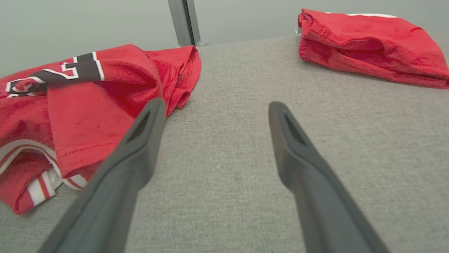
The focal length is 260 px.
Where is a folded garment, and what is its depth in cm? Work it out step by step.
Pixel: (372, 43)
Edges: (301, 36), (444, 56)
Size in pixels = √((444 - 301)² + (56 - 36)²) = 144 px
Real size ≈ 14.2 cm
Distance = focal length · real size / size in pixels = 260 · 14.2 / 144 = 25.6 cm
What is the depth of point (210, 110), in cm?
26.3
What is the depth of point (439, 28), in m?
0.668
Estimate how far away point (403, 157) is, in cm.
19.5
